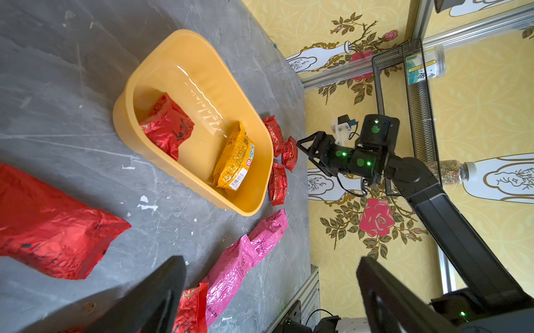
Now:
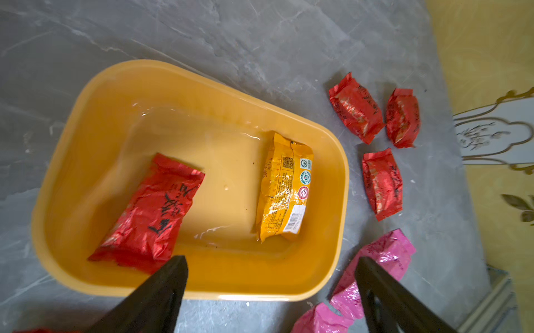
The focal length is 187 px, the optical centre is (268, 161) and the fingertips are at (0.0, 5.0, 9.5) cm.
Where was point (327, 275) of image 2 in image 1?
[256, 209]
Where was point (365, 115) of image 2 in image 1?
[278, 140]
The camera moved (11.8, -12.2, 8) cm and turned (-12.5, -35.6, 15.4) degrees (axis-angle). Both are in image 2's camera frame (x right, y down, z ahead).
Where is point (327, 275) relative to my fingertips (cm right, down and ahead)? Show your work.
Match in image 1: (256, 209)
Lens distortion: small
Without the rotation = (256, 209) rotated by (12.5, 35.6, -15.4) degrees = (392, 155)
Disparity in y = 155 - 275 = -120 px
Pixels from centre = 155 - 161 = -6 px
Depth = (focal length * move down - pixels from centre * move ahead) / disparity = (187 * (-12.2) - (-6) * 8) / (-120) = (-2281.4 - (-48)) / (-120) = -2233.4 / (-120) = 18.6 cm
Right of the camera ~ 5.9 cm
Down from the camera ~ 10.6 cm
Offset = (right, down, depth) - fingertips = (5.9, 10.6, 18.6) - (0.0, 5.0, 9.5) = (5.9, 5.6, 9.1) cm
Between the fingers? no
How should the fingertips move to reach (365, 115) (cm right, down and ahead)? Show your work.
Match in image 1: (278, 140)
Lens distortion: small
Without the rotation = (278, 140) rotated by (12.5, 35.6, -15.4) degrees = (405, 62)
Disparity in y = 62 - 115 = -53 px
Pixels from centre = 62 - 161 = -99 px
Depth = (focal length * move down - pixels from centre * move ahead) / disparity = (187 * (-12.2) - (-99) * 8) / (-53) = (-2281.4 - (-792)) / (-53) = -1489.4 / (-53) = 28.1 cm
Right of the camera ~ 14.7 cm
Down from the camera ~ -6.5 cm
Offset = (right, down, depth) - fingertips = (14.7, -6.5, 28.1) - (0.0, 5.0, 9.5) = (14.7, -11.5, 18.6) cm
Between the fingers? no
